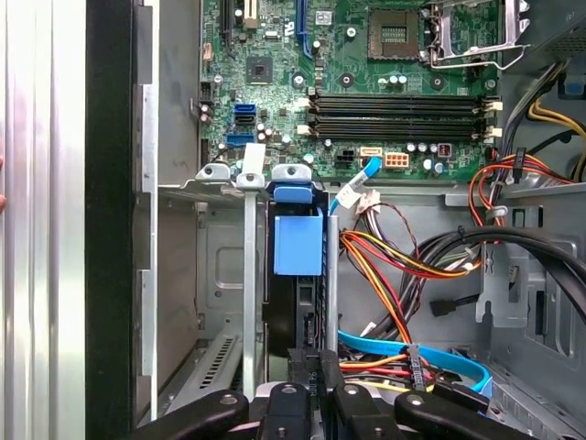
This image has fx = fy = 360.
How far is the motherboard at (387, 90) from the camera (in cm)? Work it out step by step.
Actual size ≈ 24.3 cm
Edge pixels: (200, 90), (497, 90)
Apparent size = 497 - 200 = 297 px
Distance from the camera = focal length × actual size / apparent size = 360 × 24.3 / 297 = 29.5 cm
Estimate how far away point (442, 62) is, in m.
0.294
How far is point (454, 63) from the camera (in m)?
0.293
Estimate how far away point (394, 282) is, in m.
0.298
